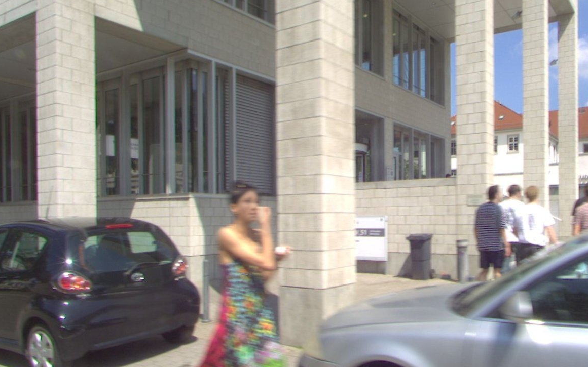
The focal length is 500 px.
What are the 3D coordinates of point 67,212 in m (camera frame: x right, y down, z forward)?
(-3.71, 0.48, 8.92)

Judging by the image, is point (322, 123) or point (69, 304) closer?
point (69, 304)

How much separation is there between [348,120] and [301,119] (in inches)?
22.3

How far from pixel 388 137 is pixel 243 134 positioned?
6.80 metres

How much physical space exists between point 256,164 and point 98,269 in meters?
7.92

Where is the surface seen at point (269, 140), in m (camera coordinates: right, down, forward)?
(-0.59, -1.06, 13.25)

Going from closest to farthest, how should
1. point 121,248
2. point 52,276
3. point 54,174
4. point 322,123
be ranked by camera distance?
point 52,276 → point 322,123 → point 121,248 → point 54,174

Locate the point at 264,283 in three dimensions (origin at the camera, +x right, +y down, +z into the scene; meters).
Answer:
(-0.17, 0.60, 3.10)

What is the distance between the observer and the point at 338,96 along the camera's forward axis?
5.66m

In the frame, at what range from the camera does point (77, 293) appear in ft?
16.1

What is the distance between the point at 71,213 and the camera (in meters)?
9.00

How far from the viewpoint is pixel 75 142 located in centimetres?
912

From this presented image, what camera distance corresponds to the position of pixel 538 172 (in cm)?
1391

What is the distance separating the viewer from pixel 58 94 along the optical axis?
896cm

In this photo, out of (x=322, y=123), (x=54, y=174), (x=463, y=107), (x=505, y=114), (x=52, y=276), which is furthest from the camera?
(x=505, y=114)

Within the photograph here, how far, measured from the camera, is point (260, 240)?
120 inches

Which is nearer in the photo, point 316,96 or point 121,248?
point 316,96

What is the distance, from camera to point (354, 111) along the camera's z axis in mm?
5916

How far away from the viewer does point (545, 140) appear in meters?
13.8

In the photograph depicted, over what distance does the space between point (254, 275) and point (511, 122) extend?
59.8 meters

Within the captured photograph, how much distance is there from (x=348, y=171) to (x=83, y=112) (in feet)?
18.2

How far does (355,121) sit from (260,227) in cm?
315
